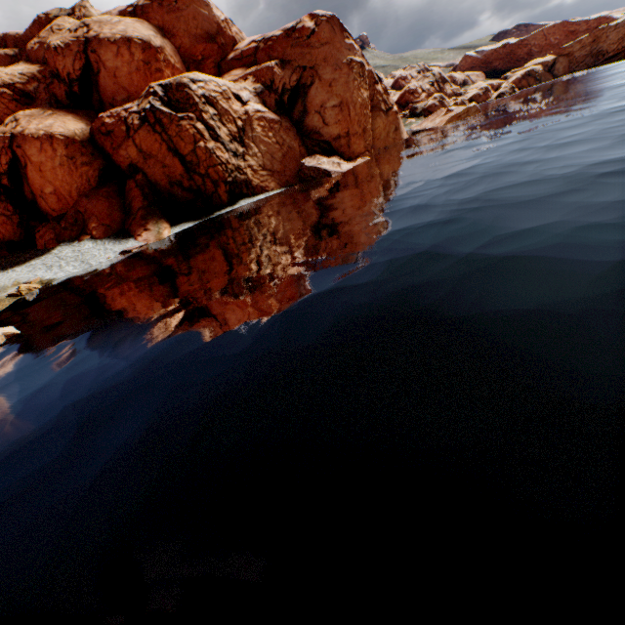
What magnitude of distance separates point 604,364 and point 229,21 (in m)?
66.2

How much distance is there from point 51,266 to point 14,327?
16.3 m

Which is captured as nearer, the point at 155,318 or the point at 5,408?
the point at 5,408

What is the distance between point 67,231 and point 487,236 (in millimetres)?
45215

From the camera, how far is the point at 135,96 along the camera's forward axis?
42812mm

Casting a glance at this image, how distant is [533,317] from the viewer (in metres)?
8.91

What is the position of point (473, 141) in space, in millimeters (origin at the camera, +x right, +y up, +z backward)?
(17992, 19195, -35000)

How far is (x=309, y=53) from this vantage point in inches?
1750

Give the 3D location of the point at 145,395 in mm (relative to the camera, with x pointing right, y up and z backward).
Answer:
(-5719, -2868, -10734)

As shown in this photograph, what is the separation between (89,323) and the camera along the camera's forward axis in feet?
60.2

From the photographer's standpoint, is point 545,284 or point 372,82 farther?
point 372,82

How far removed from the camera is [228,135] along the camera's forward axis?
40750mm

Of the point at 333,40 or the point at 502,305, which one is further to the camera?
the point at 333,40

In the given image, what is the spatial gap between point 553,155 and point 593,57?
83.1m

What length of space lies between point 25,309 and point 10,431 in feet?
63.5

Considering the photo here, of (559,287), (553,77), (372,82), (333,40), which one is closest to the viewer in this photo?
(559,287)

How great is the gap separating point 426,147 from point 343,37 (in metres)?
21.6

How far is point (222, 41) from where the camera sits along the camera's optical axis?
159ft

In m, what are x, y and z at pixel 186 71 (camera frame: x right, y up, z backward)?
(-18.65, 35.51, -46.09)

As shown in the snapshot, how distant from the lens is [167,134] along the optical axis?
3816cm

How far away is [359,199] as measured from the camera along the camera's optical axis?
26.2 m

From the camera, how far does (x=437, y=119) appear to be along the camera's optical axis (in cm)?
6119

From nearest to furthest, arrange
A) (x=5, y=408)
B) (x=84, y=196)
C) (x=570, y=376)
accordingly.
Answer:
1. (x=570, y=376)
2. (x=5, y=408)
3. (x=84, y=196)
